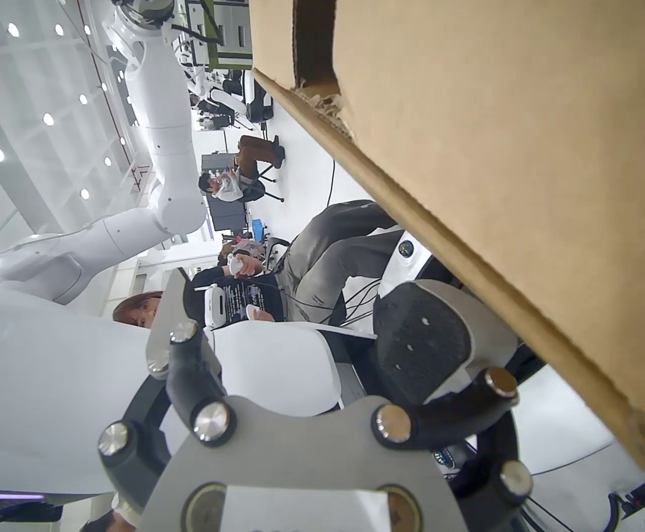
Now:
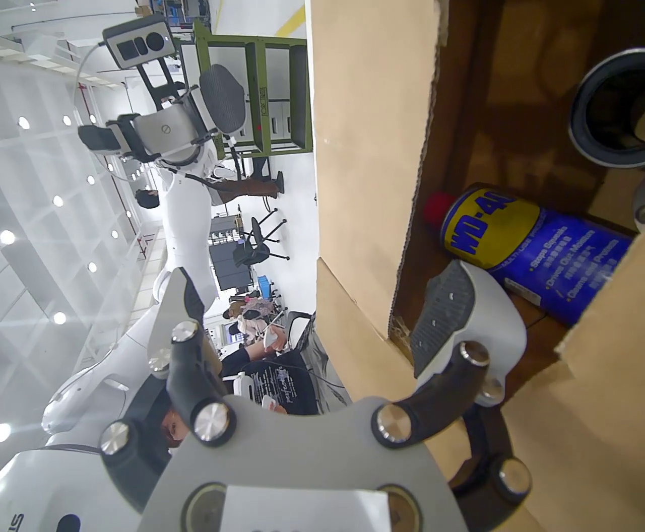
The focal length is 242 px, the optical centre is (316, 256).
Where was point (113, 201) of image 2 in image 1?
[106, 125]
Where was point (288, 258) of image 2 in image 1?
[283, 199]
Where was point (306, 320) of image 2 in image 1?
[285, 248]
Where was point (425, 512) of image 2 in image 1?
on the gripper
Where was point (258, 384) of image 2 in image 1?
[229, 296]
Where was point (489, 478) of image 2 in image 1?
on the gripper
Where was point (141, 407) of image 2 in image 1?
on the gripper
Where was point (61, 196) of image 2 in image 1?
[51, 114]
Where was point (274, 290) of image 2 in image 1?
[267, 233]
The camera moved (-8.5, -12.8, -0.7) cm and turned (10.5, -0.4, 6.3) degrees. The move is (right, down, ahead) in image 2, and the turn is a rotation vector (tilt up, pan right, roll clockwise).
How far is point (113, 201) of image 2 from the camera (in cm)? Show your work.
Same point in image 1: (106, 125)
Lens distortion: too large to triangulate
Estimated depth ≈ 565.9 cm
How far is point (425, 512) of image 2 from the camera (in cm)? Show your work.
Same point in image 1: it moves with the camera, so can't triangulate
Estimated depth ≈ 4.4 cm
